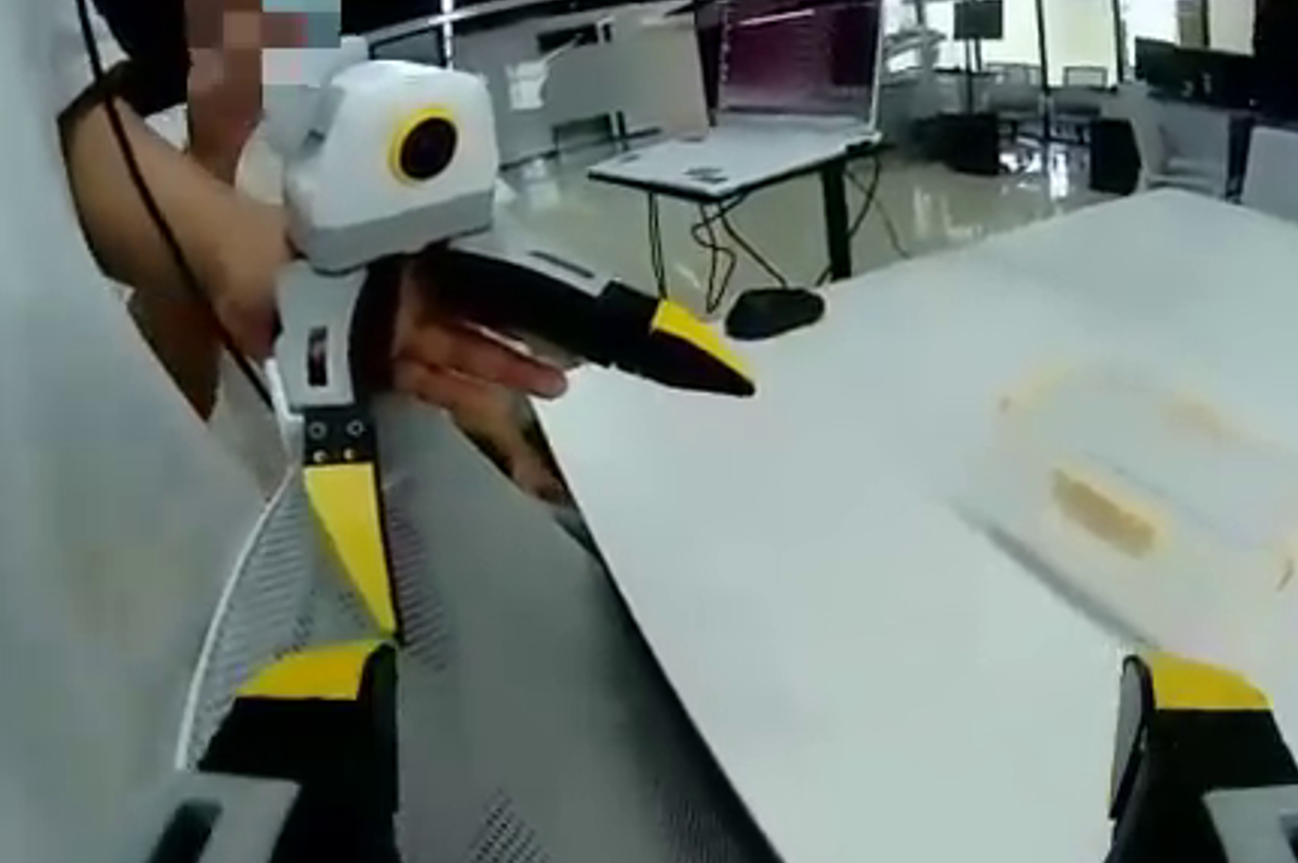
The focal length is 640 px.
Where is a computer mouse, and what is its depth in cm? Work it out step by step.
Position in the image: (765, 315)
Edge pixels: (728, 318), (824, 307)
Span in pixels = sqrt((824 - 728)**2 + (318 - 307)**2) = 97 px
Physical span ~ 9.8 cm
Distance = focal length * physical span / span in pixels = 640 * 9.8 / 97 = 64.7 cm
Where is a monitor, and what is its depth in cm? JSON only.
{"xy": [798, 28], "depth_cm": 80.8}
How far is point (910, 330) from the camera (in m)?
0.59
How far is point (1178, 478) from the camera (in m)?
0.34
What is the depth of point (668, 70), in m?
5.09
